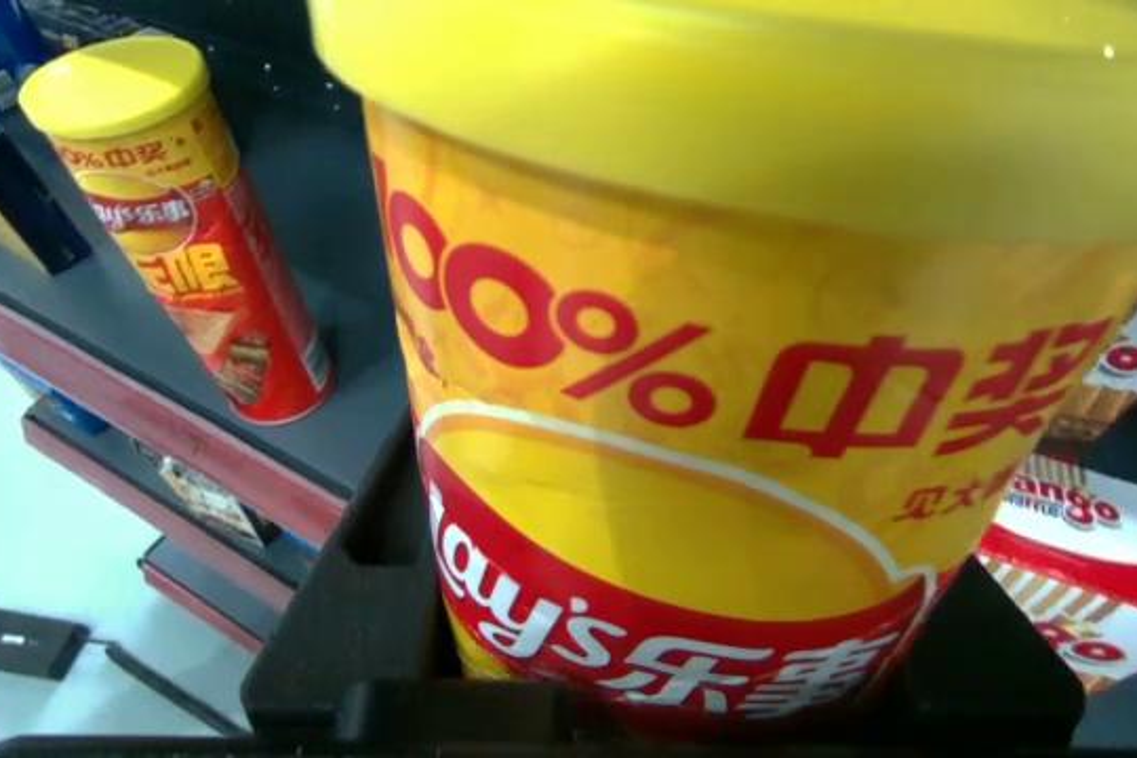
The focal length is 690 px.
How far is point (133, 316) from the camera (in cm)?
50.2
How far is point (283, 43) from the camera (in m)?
0.615
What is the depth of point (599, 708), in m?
0.073
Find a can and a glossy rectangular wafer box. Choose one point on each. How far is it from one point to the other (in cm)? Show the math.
Can: pixel (121, 104), depth ~ 26.9 cm
Glossy rectangular wafer box: pixel (1093, 550), depth ~ 21.2 cm
Offset across the image ~ 37.8 cm
Depth offset = 26.9 - 21.2 = 5.7 cm
Straight-line distance = sqrt(offset across the image**2 + depth offset**2) = sqrt(37.8**2 + 5.7**2) = 38.2 cm
